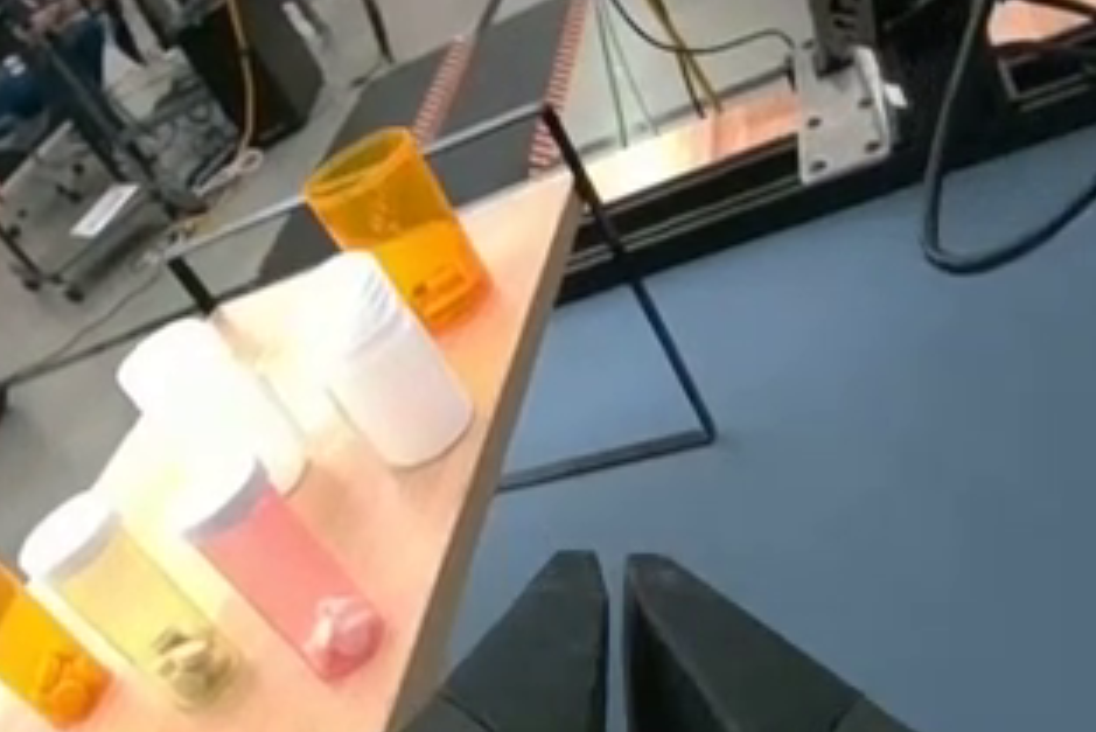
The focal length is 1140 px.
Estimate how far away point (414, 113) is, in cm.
352.8
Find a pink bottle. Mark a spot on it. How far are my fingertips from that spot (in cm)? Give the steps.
Where the fingertips would meet: at (615, 601), depth: about 11.0 cm
Pink bottle: at (239, 527), depth: about 26.5 cm
Forward = object depth - fingertip depth = 26.5 - 11.0 = 15.5 cm
Right of the fingertips: about -7.3 cm
Down from the fingertips: about 1.0 cm
Straight-line distance = sqrt(forward^2 + right^2 + down^2) = sqrt(15.5^2 + (-7.3)^2 + 1.0^2) = 17.2 cm
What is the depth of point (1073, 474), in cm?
41.4
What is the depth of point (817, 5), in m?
0.59
